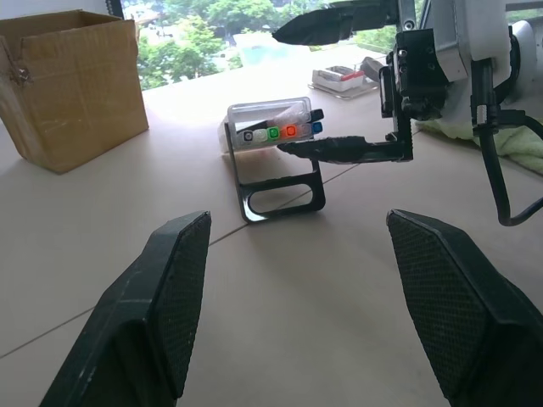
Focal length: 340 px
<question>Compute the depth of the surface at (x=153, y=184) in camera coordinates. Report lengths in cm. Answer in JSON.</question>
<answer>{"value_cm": 35.4}</answer>
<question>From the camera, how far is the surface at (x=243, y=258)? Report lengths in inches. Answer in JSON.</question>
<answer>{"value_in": 10.5}</answer>
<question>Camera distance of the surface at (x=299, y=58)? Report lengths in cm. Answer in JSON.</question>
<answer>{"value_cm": 68.6}</answer>
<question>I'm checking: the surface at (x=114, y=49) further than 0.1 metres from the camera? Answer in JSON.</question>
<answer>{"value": true}</answer>
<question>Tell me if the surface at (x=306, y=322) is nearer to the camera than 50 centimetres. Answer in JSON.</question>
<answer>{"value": true}</answer>
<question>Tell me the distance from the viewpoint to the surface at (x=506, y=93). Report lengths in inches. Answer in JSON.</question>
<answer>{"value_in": 7.6}</answer>
